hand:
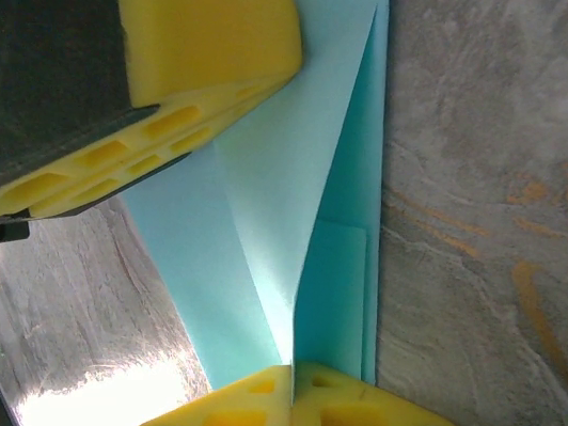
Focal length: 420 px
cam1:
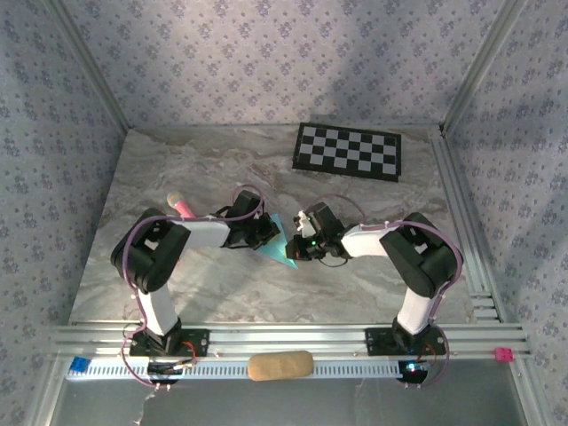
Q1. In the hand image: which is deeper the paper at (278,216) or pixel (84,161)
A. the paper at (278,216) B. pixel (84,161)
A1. A. the paper at (278,216)

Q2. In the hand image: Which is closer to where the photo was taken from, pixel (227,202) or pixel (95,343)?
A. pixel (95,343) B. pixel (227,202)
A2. B. pixel (227,202)

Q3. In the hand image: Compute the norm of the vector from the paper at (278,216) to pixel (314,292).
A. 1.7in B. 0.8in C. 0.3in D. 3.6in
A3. B. 0.8in

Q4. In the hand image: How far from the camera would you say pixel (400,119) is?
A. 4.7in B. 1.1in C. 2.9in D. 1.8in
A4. C. 2.9in

